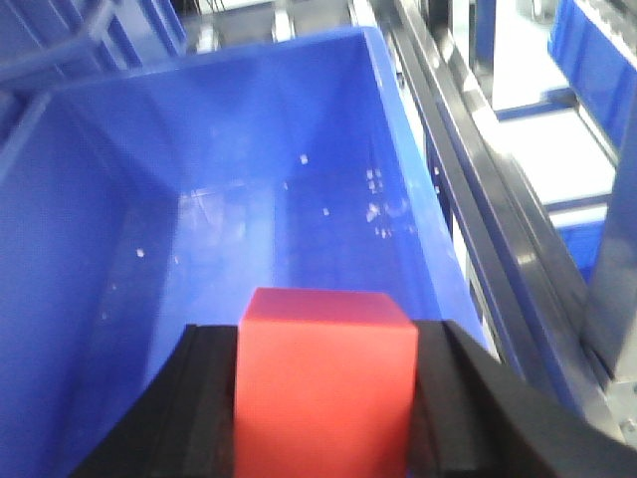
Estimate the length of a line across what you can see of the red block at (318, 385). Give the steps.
Actual size ≈ 3.2 cm
Edges: (236, 382), (413, 389)
Apparent size = √((413 − 236)² + (389 − 382)²) = 177 px
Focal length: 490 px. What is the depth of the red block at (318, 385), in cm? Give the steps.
Depth = focal length × actual size ÷ apparent size = 490 × 3.2 ÷ 177 = 8.9 cm
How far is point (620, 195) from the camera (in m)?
0.316
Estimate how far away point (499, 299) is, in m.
0.487
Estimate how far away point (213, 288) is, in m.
0.514
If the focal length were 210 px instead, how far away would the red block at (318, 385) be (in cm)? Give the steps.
Depth = focal length × actual size ÷ apparent size = 210 × 3.2 ÷ 177 = 3.8 cm
